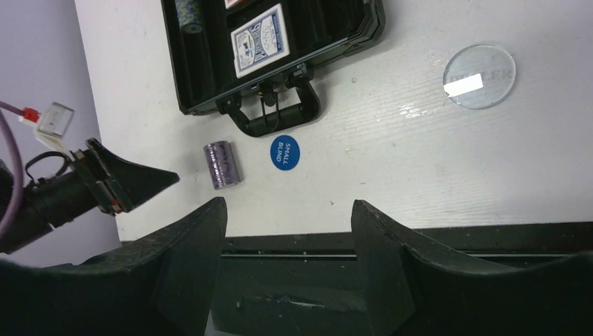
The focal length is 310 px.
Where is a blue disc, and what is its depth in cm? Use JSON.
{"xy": [284, 152], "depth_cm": 41.6}
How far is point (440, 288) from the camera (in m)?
0.061
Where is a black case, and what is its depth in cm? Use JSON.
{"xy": [334, 27], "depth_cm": 33.6}
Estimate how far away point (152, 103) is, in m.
0.608
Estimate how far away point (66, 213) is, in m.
0.371
